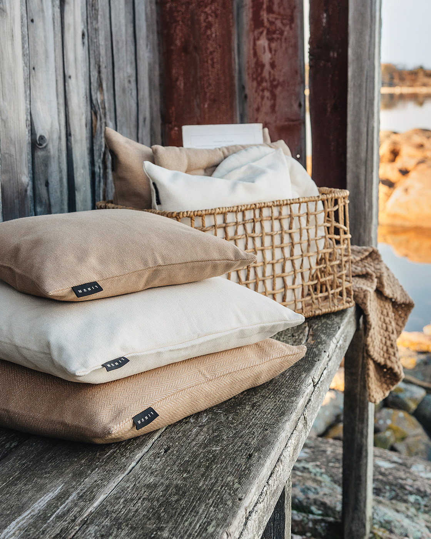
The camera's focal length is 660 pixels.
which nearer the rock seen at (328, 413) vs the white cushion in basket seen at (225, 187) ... white cushion in basket
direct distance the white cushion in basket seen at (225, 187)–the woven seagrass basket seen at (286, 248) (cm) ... 22
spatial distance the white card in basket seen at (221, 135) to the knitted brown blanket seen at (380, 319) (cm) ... 70
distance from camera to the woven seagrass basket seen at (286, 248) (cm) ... 159
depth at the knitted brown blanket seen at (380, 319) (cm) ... 186
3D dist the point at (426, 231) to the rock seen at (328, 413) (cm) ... 85
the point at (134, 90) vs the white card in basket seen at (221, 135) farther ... point at (134, 90)
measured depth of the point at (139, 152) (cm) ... 164
